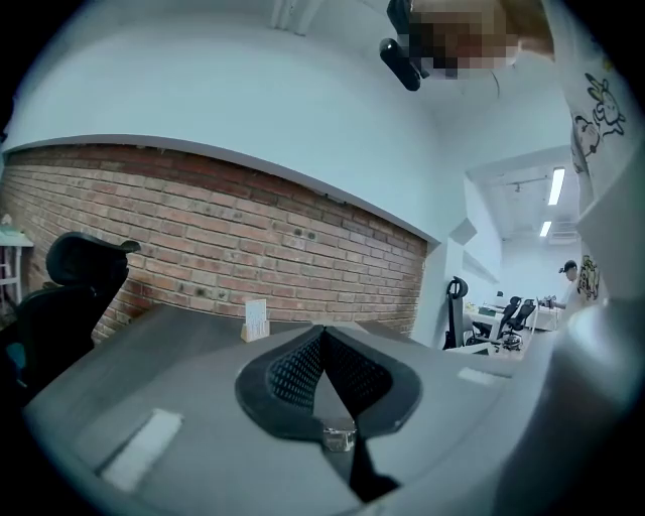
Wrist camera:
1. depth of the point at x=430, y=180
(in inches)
40.4 in
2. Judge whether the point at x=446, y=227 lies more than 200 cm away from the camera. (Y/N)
N
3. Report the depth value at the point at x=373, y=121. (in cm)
75.8 cm
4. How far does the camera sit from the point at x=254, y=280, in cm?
63.9 cm
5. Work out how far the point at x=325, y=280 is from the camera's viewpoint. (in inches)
31.0 in
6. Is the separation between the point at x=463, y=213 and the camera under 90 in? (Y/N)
Y
